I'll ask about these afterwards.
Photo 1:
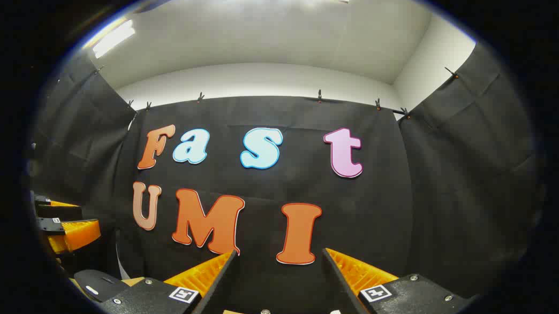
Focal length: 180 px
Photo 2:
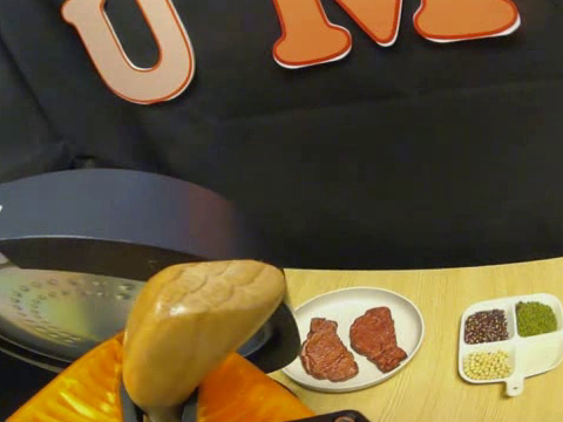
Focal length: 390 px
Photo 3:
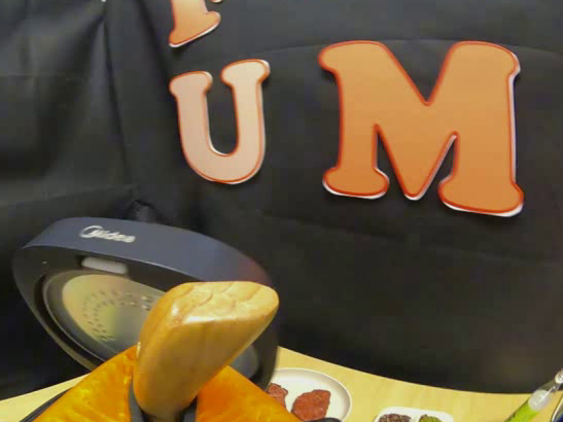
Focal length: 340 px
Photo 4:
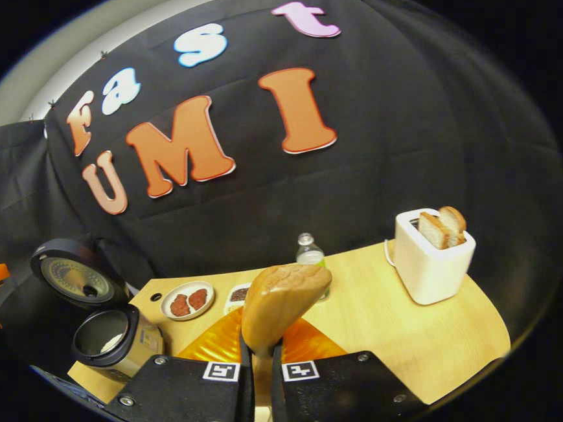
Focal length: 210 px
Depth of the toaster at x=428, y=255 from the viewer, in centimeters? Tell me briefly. Approximately 29.4 cm.
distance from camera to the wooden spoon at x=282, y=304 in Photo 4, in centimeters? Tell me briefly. Roughly 8.0 cm from the viewpoint.
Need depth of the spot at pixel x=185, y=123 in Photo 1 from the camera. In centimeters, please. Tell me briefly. I'd say 87.0 cm.
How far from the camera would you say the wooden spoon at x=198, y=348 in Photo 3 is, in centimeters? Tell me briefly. The depth is 7.8 cm.
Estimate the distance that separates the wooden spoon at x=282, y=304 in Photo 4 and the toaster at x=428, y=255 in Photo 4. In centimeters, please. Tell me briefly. 34.3 cm or so.
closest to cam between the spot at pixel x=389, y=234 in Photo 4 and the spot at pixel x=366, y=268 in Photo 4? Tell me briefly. It's the spot at pixel x=366, y=268 in Photo 4.
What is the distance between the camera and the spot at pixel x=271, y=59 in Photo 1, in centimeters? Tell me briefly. It's roughly 268.4 cm from the lens.
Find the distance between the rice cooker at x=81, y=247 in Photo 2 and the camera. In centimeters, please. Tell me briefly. Around 10.3 cm.
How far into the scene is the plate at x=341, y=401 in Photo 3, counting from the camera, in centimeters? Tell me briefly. Maybe 48.2 cm.
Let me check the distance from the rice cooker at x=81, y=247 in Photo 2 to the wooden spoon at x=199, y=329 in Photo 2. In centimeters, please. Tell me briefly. Approximately 5.0 cm.
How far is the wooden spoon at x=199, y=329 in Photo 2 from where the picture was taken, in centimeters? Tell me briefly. 8.3 cm.
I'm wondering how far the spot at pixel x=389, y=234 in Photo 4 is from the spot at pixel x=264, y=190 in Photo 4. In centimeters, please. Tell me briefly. I get 46.7 cm.
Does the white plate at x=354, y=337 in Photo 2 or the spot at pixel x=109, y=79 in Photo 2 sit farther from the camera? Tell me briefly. I think the spot at pixel x=109, y=79 in Photo 2.
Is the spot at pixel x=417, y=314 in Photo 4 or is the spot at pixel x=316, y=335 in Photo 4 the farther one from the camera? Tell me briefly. I think the spot at pixel x=417, y=314 in Photo 4.
